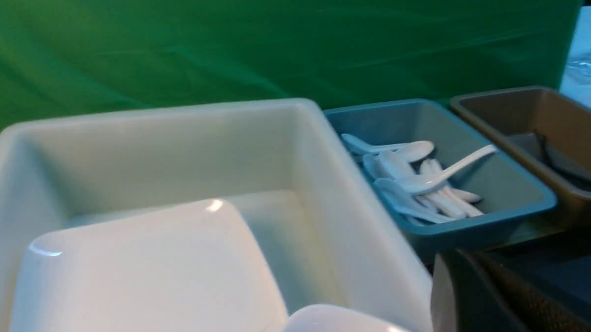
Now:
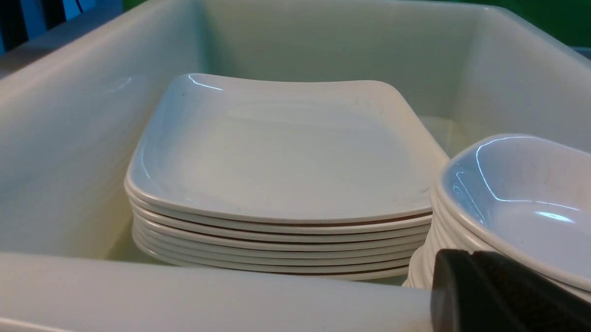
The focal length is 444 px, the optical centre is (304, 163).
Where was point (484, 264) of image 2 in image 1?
on the gripper
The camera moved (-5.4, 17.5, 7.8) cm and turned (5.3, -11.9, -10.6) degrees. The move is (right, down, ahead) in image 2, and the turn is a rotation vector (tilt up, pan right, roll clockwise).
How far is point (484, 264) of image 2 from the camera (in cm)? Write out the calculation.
Match in image 1: it moves with the camera, so can't triangulate
Depth by eye ≈ 10.4 cm
